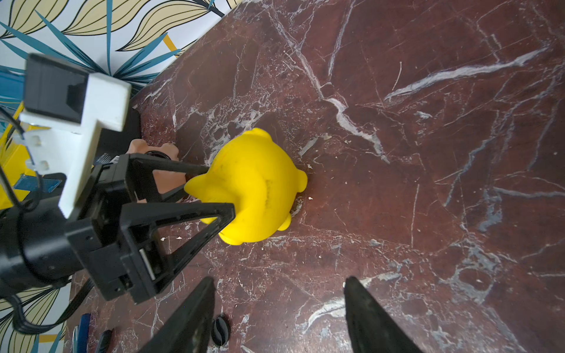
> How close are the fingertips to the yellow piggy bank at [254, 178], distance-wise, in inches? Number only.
4.4
